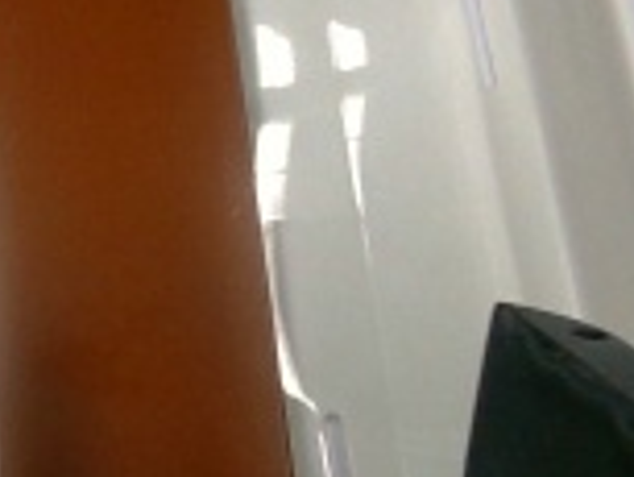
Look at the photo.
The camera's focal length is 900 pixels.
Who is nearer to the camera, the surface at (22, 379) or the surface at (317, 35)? Out of the surface at (22, 379) and the surface at (317, 35), closest to the camera is the surface at (22, 379).
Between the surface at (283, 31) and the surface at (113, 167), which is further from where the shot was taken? Seen from the camera, of the surface at (113, 167) and the surface at (283, 31) the further one is the surface at (283, 31).
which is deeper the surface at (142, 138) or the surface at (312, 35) Of the surface at (142, 138) and the surface at (312, 35), the one with the larger depth is the surface at (312, 35).
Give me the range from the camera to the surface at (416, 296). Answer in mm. The z-distance from the camera to the surface at (416, 296) is 226 millimetres.
